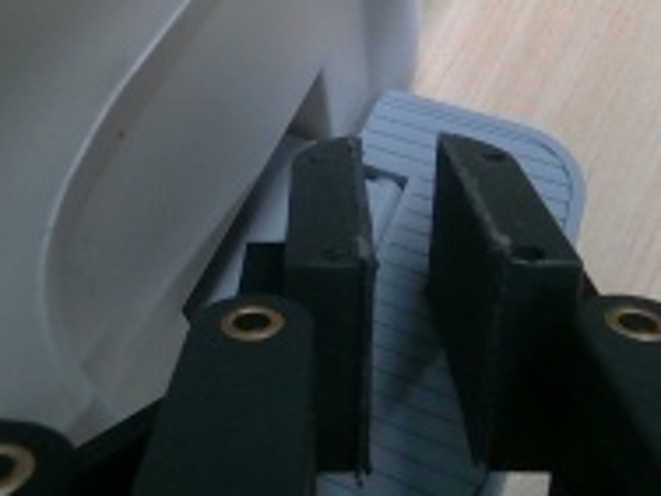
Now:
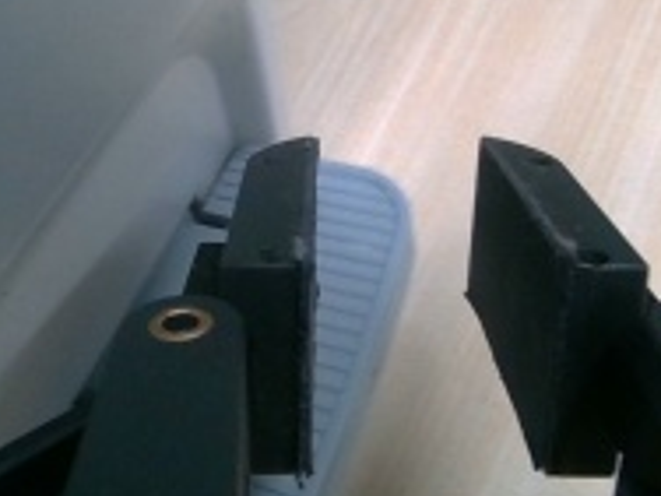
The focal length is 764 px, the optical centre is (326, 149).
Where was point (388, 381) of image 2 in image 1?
hidden
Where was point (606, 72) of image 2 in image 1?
out of view
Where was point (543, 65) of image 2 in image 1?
out of view
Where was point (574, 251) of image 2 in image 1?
on the gripper
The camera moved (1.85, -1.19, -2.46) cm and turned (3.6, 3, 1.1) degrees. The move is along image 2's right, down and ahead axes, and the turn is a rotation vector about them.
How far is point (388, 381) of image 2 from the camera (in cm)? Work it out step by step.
Same point in image 1: hidden, so can't triangulate
Depth by eye ≈ 14.4 cm
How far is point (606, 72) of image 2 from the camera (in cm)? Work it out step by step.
Same point in image 1: out of view, so can't triangulate
Depth by eye ≈ 18.8 cm
